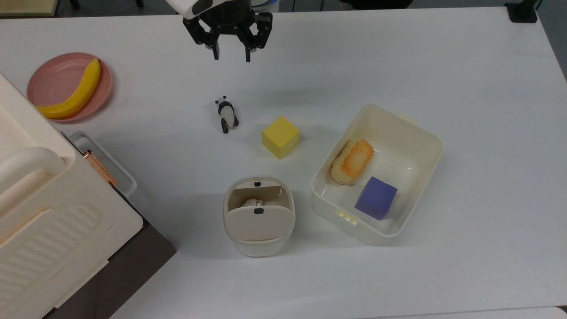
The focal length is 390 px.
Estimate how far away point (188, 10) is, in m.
0.502
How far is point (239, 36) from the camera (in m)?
0.639
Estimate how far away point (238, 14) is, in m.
0.571
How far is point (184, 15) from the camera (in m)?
0.505
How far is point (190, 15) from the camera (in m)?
0.511
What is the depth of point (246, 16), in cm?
60.5
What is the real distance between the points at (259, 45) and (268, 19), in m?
0.053
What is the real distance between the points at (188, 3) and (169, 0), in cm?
2.8
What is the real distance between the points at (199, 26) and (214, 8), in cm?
10.9
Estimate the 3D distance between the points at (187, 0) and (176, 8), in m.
0.018
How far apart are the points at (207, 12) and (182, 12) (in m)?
0.077
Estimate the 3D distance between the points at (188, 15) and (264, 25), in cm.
14.6
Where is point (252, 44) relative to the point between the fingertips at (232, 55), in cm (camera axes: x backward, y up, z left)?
4.9, 0.6, -3.9
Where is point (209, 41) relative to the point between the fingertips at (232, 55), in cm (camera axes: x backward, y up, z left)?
5.4, 1.0, 3.2
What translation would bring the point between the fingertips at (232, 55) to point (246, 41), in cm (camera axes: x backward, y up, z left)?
5.7, 0.8, -3.1
